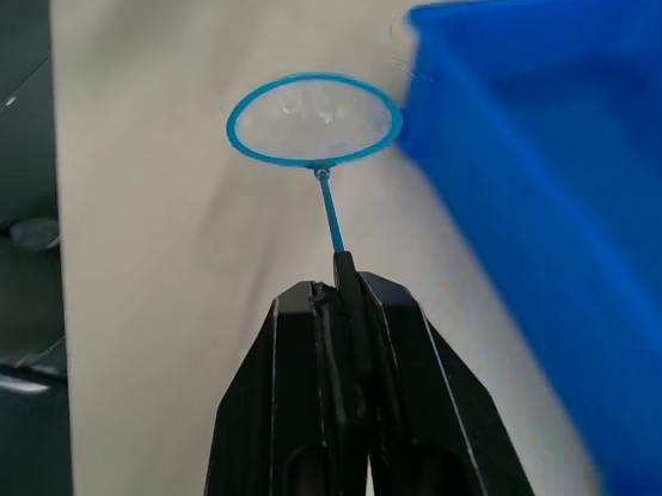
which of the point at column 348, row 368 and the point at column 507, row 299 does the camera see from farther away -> the point at column 507, row 299
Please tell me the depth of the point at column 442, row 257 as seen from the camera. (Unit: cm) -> approx. 26.1 cm
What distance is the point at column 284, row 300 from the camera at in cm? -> approx. 7.9 cm
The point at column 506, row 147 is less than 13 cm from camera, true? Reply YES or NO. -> NO
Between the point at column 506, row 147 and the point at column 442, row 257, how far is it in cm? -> approx. 7.9 cm
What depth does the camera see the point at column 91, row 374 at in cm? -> approx. 20.6 cm
